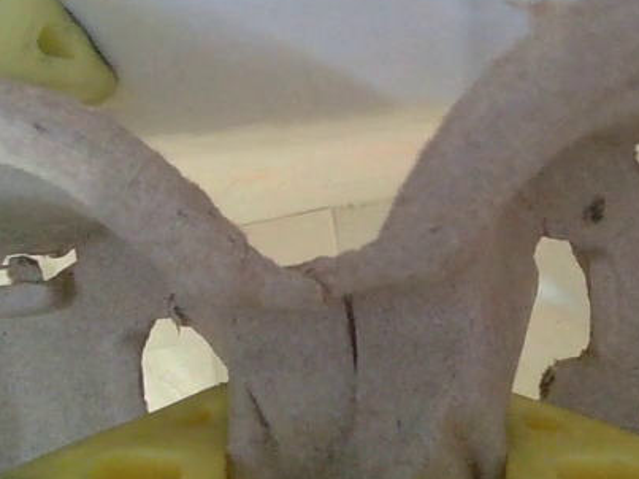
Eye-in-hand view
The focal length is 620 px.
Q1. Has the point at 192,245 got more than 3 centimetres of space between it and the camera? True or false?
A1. true

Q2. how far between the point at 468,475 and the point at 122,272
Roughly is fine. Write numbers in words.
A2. six centimetres

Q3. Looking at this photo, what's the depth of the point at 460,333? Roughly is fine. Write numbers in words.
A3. seven centimetres

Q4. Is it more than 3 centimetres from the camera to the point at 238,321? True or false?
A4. true

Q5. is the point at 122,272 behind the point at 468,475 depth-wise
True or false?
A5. true

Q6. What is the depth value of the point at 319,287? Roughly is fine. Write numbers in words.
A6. seven centimetres

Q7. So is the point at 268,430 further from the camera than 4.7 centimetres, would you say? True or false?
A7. true

